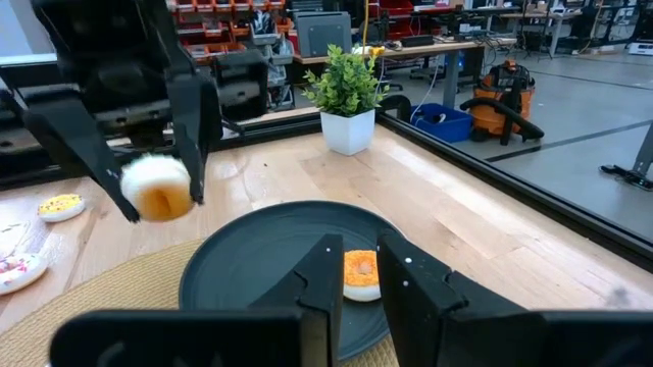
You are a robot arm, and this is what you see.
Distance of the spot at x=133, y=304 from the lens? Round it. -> It's about 0.28 m away.
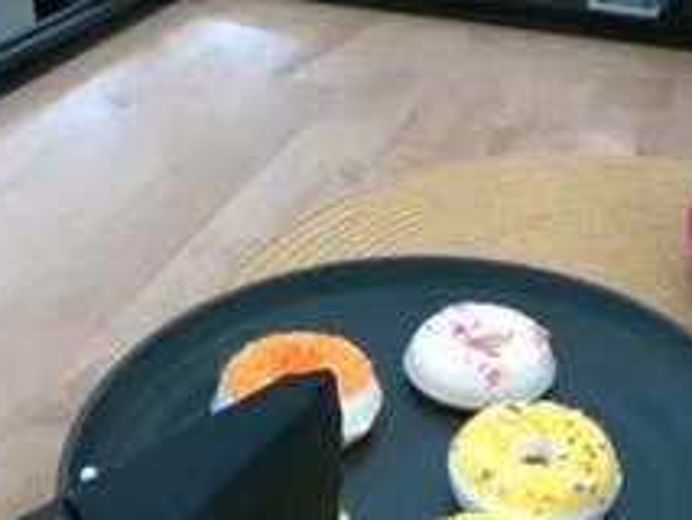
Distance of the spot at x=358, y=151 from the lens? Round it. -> It's about 0.55 m away.
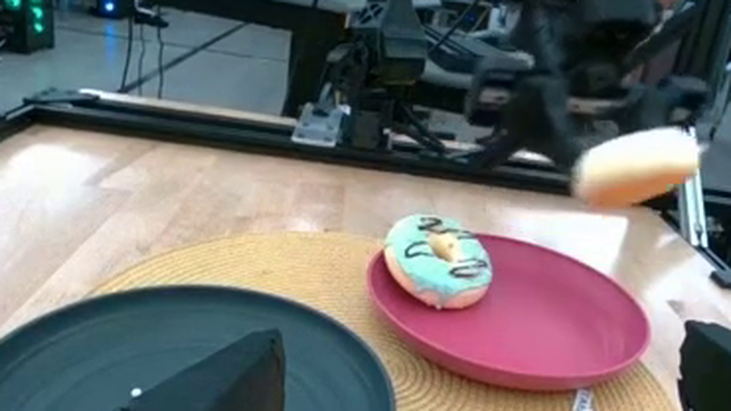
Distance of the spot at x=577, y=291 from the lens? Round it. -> It's about 0.49 m away.
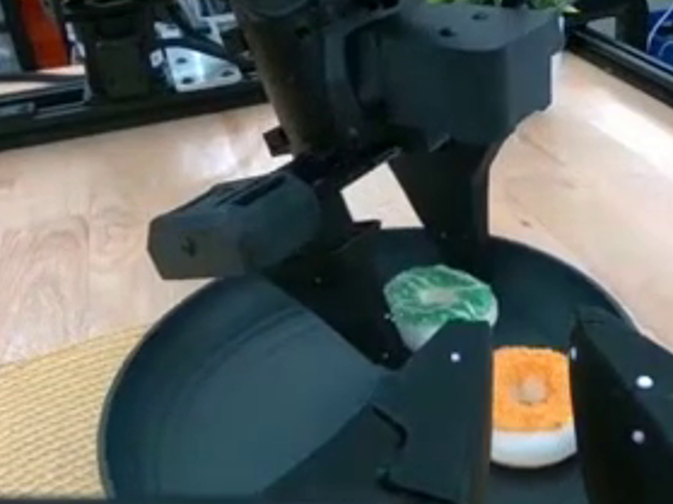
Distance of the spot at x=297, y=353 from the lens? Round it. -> It's about 0.33 m away.
